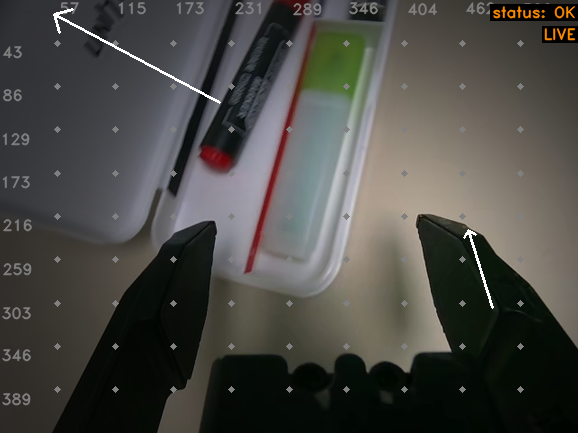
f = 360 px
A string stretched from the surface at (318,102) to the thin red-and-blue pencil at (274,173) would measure 4.0 cm.
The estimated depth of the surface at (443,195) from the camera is 16.4 cm.
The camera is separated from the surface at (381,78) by 18.4 cm.
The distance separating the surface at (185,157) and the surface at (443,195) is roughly 12.4 cm.
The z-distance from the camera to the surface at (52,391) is 15.9 cm.
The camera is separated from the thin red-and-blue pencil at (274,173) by 16.7 cm.
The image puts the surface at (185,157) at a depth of 17.4 cm.
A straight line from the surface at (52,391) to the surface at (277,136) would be 15.6 cm long.
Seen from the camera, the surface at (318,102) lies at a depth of 17.0 cm.
